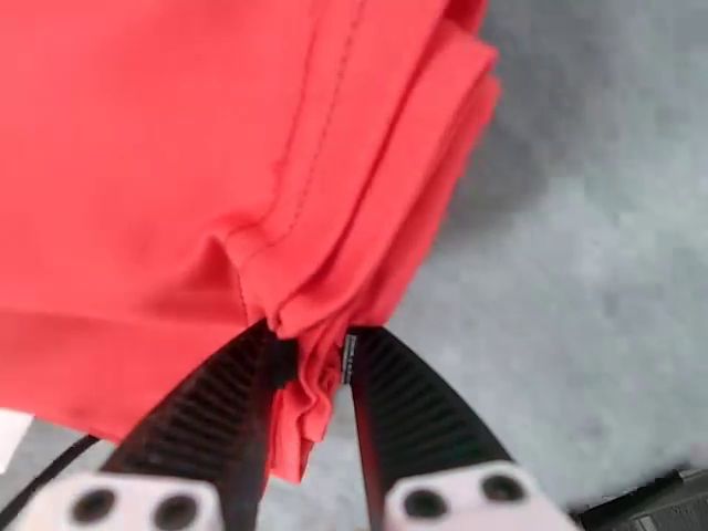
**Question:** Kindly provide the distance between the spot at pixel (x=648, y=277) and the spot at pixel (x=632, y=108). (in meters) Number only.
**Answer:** 0.042

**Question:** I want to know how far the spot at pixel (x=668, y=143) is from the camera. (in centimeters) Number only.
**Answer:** 11.1

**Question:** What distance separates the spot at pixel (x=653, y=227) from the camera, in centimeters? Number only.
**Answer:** 11.9

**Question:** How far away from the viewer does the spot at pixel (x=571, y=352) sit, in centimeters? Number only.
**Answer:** 13.7

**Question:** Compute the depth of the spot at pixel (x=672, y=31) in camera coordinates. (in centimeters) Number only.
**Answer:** 10.1

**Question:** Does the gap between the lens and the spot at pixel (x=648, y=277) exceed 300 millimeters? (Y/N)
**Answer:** N

